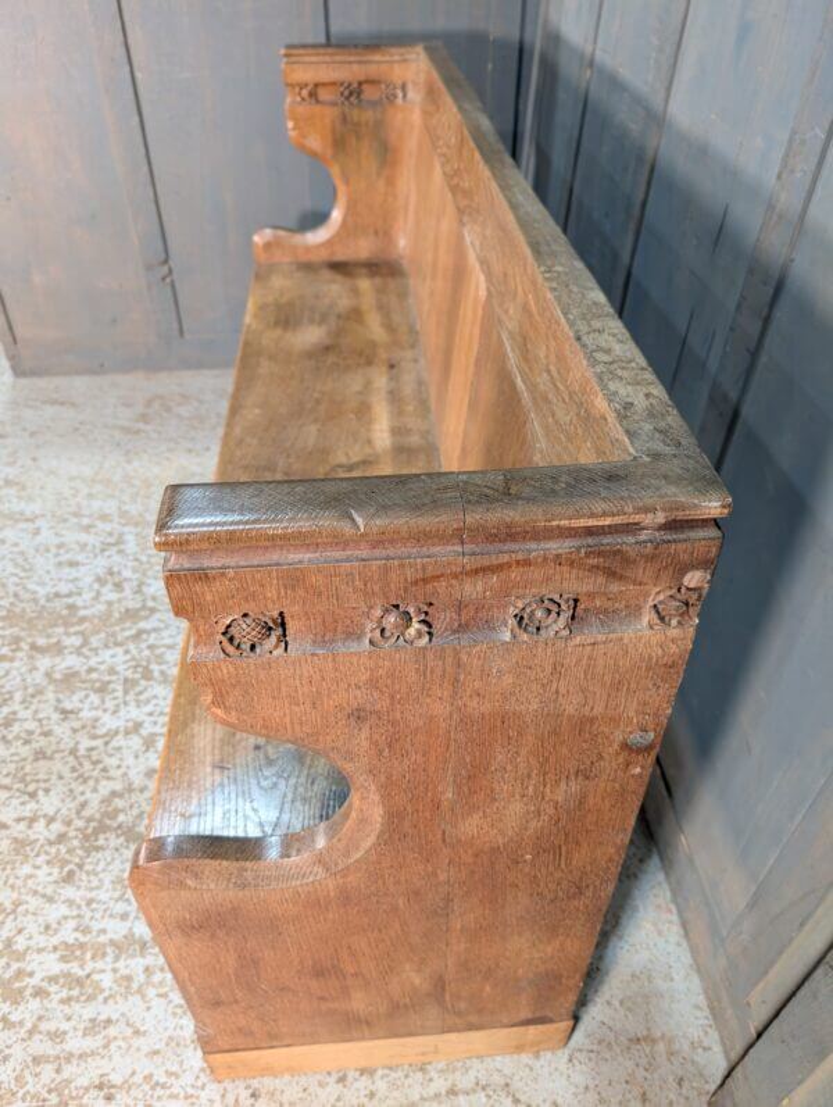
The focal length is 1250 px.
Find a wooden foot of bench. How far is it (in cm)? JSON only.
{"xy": [389, 1052], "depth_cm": 170.4}
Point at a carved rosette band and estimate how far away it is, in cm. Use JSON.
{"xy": [424, 624], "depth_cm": 115.1}
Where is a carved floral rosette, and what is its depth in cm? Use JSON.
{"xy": [253, 635], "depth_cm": 114.4}
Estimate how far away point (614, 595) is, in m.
1.147
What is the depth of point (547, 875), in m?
1.426
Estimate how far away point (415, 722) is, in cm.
123.3
